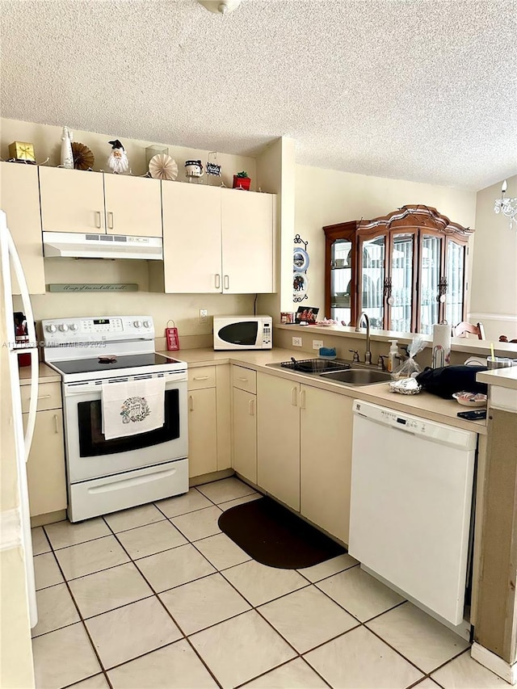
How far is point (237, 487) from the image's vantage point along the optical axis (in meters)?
3.31

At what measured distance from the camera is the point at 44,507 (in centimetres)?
271

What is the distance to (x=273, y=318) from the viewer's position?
3.99 m

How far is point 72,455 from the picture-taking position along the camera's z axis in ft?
8.93

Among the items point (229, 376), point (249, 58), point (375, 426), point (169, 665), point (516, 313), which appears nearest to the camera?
point (169, 665)

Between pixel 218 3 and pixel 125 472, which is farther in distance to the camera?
pixel 125 472

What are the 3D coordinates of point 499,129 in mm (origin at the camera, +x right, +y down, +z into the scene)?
(2056, -1832, 4020)

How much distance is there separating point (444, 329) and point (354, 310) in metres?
2.20

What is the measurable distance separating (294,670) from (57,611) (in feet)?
3.42

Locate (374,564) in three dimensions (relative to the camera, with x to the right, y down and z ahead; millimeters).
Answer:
(522, 990, 2125)

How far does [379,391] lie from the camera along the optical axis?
224 centimetres

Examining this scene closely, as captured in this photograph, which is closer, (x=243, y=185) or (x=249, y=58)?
(x=249, y=58)

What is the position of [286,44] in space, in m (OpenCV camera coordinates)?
(0.15, -1.57, 2.47)

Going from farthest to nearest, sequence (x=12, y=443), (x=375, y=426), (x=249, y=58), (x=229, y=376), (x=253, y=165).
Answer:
(x=253, y=165)
(x=229, y=376)
(x=249, y=58)
(x=375, y=426)
(x=12, y=443)

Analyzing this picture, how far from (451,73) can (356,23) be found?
2.96 feet

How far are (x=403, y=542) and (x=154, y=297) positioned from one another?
2510mm

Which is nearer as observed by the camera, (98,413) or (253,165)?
(98,413)

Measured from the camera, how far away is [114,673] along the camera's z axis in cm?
172

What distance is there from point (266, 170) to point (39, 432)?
2.67m

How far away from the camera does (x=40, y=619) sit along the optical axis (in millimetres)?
1987

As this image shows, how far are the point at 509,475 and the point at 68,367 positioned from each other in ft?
7.93

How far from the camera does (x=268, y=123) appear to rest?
11.1ft

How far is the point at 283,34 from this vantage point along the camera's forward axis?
2.38 meters
